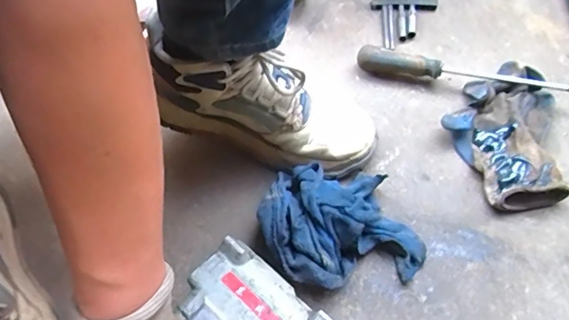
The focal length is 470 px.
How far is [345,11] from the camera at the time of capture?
68.0 centimetres

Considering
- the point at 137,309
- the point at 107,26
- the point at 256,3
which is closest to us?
the point at 107,26

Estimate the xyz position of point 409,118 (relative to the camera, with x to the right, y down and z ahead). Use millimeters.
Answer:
(151, -50, 566)

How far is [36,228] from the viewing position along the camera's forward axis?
52.9cm

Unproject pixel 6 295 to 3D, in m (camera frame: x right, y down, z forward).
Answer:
(-0.246, 0.120, 0.416)

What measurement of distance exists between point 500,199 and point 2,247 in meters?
0.504

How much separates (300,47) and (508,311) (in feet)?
1.322

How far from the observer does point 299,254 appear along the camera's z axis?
1.477 ft

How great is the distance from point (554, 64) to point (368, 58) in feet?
0.759

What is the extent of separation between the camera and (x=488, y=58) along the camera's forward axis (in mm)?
609

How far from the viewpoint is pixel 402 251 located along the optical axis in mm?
469

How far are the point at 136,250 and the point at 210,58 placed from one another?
0.645 feet

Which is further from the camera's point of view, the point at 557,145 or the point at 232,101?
the point at 557,145

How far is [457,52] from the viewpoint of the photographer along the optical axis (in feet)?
2.018

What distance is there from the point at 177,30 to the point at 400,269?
1.001 ft

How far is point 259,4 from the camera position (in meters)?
0.382

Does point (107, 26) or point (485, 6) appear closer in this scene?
point (107, 26)

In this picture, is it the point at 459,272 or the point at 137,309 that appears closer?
the point at 137,309

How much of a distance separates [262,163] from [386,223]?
6.21 inches

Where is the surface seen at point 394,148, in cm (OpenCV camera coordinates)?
(12.8, -1.3, 54.5)

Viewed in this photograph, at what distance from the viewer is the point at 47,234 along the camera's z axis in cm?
53.2

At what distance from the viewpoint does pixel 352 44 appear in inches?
25.55

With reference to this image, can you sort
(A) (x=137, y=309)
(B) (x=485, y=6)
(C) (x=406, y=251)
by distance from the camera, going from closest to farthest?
(A) (x=137, y=309) → (C) (x=406, y=251) → (B) (x=485, y=6)
